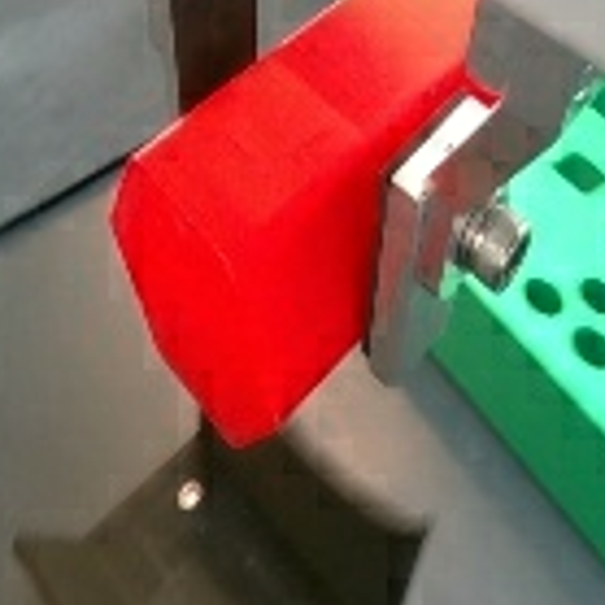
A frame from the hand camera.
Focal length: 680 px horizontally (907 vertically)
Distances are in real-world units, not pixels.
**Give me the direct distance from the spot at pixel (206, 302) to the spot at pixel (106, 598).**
about 18.6 cm

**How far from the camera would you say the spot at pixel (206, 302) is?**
about 12.3 cm

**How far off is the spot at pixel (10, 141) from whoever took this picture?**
about 41.0 cm

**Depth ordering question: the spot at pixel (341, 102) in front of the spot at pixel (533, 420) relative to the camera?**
yes

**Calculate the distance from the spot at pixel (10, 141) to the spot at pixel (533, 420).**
about 32.3 cm

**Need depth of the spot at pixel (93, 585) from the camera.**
about 27.1 cm

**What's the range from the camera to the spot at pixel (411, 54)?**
about 13.8 cm

